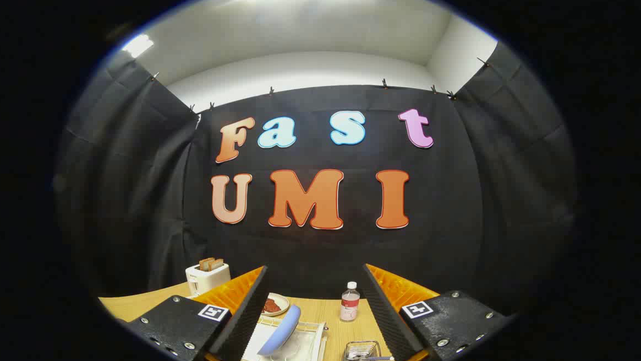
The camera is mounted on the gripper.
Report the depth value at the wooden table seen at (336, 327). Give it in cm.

39.0 cm

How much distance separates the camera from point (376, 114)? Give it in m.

0.884 m

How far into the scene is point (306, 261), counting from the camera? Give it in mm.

738 mm

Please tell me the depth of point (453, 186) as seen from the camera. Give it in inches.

28.7 in

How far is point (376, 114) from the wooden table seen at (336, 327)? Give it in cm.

109.5 cm

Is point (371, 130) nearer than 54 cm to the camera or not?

no

